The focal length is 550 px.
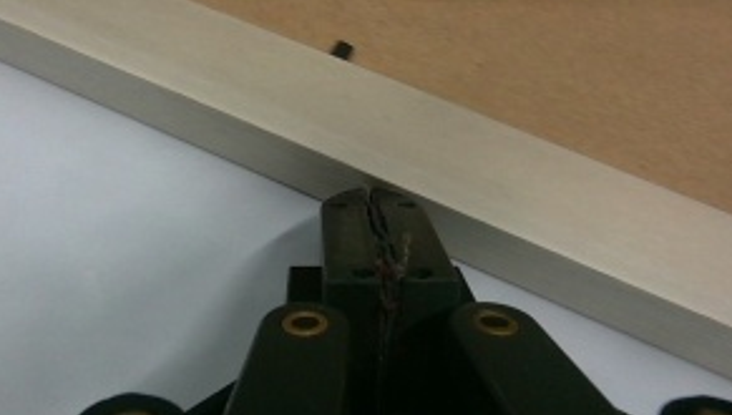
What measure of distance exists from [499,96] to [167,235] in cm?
10.5

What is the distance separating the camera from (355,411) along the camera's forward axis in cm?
8.0

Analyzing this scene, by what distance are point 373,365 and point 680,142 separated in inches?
5.22

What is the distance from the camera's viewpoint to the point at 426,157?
123 mm

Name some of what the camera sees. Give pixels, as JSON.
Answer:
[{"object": "small turn clip", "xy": [340, 46]}]

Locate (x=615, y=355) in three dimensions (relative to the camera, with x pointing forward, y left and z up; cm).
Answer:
(13.0, -5.7, -3.4)

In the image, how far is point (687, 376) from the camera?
12.7 cm

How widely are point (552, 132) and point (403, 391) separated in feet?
0.355

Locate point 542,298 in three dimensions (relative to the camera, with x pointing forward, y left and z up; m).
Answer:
(0.133, -0.041, -0.022)

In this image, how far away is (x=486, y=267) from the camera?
0.131 meters

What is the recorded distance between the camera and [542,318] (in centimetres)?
13.2

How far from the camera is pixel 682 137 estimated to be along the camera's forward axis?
0.168m

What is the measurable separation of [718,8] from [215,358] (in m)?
0.195

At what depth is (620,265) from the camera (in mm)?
111

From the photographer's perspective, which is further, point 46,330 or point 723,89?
point 723,89

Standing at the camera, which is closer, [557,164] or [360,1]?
[557,164]

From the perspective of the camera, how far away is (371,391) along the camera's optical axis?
7.9 cm
